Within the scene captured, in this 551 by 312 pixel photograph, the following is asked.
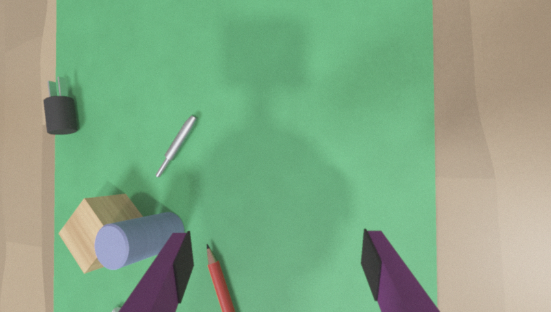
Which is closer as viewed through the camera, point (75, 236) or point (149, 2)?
point (75, 236)

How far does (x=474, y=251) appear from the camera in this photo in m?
0.180

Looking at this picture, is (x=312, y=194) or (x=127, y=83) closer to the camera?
(x=312, y=194)

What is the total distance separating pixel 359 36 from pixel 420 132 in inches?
2.68

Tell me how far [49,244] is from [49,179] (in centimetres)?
5.8

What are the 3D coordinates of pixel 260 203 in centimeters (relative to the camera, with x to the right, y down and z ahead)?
(-1.0, 3.2, 22.6)

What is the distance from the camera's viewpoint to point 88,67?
11.36 inches

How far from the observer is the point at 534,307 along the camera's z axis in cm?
17.0

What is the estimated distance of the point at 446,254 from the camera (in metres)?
0.185

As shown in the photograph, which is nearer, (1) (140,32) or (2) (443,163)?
(2) (443,163)

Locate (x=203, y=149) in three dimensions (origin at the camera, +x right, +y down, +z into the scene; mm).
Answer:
(-52, -5, 243)

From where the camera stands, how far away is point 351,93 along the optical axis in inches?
8.06

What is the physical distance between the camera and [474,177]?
0.592ft

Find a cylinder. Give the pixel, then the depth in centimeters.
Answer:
(135, 239), 20.4 centimeters

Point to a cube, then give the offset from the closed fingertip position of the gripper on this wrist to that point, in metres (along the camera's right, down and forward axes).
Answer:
[90,223], offset (-0.129, 0.013, 0.108)

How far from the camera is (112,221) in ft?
0.779

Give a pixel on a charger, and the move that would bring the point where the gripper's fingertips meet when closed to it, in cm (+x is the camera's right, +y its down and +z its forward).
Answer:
(60,110), offset (-17.7, -7.1, 15.1)

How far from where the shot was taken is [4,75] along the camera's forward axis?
1.094 feet

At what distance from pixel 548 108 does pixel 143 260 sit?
0.914ft

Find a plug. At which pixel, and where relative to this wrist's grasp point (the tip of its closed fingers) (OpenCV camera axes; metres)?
[178, 143], offset (-0.071, -0.043, 0.118)

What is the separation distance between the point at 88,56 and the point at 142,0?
0.232 ft
